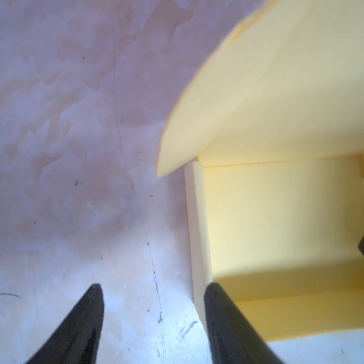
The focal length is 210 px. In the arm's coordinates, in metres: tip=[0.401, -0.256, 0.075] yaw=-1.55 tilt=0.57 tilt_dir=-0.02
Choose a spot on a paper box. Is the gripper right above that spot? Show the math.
Paper box: at (284, 221)
Where the gripper would land: (150, 259)
Gap right in the image ≈ 0.107 m
Gap up in the image ≈ 0.027 m
Image right, in the arm's axes = (cos(yaw), sin(yaw)) = (cos(-1.55), sin(-1.55)) = (0.021, -1.000)
Image up, in the arm's axes = (-sin(yaw), cos(yaw)) = (1.000, 0.021)
Move = gap right · image right + gap up · image up = 0.107 · (0.021, -1.000) + 0.027 · (1.000, 0.021) = (0.029, -0.106) m
New position = tip + move = (0.401, -0.256) + (0.029, -0.106) = (0.430, -0.362) m
Length of the move = √(0.029² + (-0.106)²) = 0.110 m
Lined up (within 0.02 m)? 0.110 ≥ 0.02, so no
